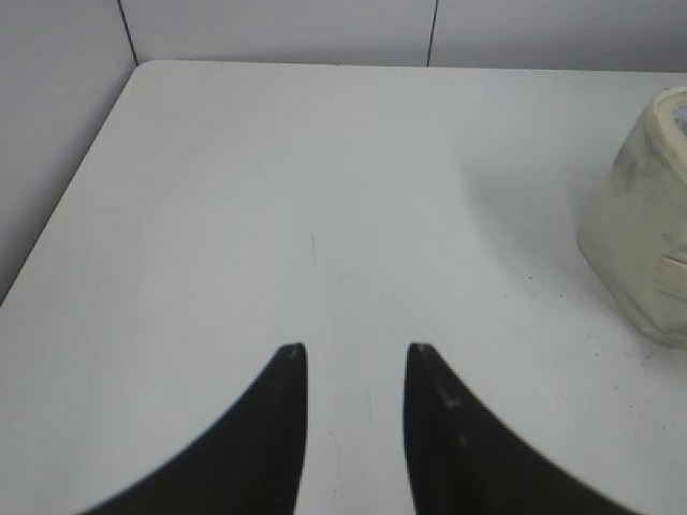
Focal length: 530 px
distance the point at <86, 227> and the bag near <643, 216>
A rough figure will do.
457 mm
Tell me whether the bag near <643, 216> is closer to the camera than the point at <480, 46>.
yes
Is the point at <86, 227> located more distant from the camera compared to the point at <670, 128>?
yes
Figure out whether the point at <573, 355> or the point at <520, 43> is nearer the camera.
the point at <573, 355>
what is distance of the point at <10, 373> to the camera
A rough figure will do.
381 mm
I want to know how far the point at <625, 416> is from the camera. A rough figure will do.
371 mm
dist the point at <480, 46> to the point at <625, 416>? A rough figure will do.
512 mm
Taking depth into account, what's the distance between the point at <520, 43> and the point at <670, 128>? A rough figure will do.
384 mm
